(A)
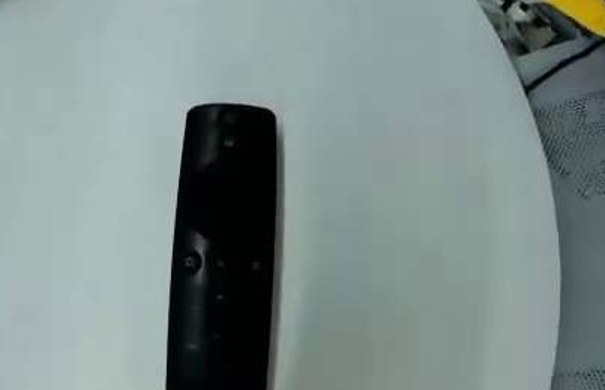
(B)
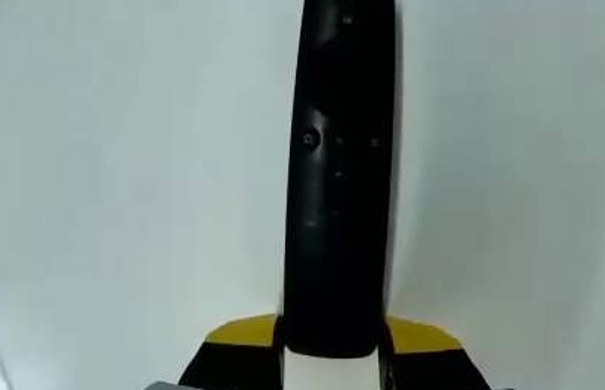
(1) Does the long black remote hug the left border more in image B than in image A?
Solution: No
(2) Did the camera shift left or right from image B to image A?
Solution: Right
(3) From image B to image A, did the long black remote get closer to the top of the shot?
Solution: No
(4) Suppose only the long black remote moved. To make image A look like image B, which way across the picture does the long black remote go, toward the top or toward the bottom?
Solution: Toward the top
